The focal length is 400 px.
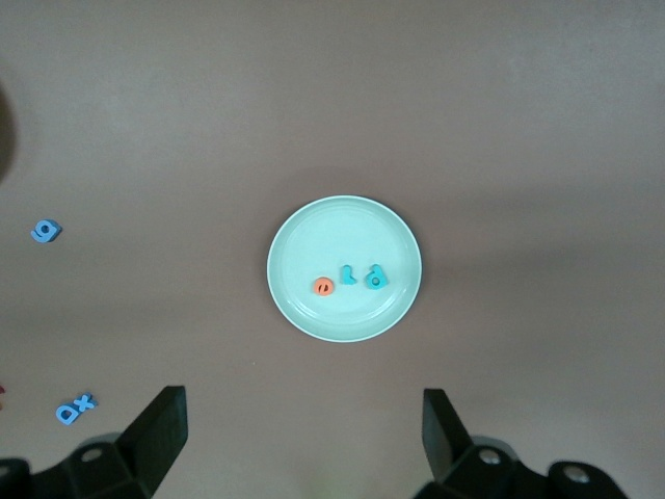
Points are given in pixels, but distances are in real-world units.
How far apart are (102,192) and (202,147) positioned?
0.482 feet

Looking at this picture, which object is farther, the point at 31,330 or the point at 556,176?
the point at 31,330

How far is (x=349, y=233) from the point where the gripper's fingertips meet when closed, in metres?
0.371

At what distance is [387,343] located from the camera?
0.571m

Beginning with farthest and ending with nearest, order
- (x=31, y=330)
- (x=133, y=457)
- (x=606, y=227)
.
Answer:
(x=31, y=330) > (x=606, y=227) > (x=133, y=457)

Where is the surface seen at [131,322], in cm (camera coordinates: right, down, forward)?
(-28.9, 10.2, 56.7)

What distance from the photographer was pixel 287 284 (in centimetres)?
53.8

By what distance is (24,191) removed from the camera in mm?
517

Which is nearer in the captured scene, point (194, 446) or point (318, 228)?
point (318, 228)

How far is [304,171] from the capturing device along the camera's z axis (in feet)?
1.665

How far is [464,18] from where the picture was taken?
46.0cm

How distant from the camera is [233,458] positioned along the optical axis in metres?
0.629

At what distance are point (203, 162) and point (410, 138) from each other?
262mm

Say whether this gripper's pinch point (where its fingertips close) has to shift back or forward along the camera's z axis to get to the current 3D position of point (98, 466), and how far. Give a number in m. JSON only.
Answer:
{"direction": "back", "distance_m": 0.063}

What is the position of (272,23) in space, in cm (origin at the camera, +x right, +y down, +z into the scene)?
(-7.2, -26.4, 46.2)

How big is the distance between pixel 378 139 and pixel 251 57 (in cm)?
17.9

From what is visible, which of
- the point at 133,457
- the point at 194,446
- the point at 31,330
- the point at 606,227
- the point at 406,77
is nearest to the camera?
the point at 133,457

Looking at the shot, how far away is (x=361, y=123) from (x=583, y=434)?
571 millimetres

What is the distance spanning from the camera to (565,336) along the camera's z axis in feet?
1.857

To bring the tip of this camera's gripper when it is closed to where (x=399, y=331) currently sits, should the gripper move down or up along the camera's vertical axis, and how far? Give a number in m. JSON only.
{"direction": "down", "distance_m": 0.053}

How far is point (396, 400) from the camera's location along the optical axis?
1.957 ft

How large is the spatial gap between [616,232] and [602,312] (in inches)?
4.50

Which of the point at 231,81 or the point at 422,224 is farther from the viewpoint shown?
the point at 422,224

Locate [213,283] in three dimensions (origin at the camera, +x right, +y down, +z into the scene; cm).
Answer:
(-16.6, 4.4, 54.9)

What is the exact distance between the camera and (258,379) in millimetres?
590

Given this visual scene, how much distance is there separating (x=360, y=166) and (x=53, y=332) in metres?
0.493

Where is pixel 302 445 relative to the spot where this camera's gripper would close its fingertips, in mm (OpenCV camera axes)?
(-39, 241, 456)
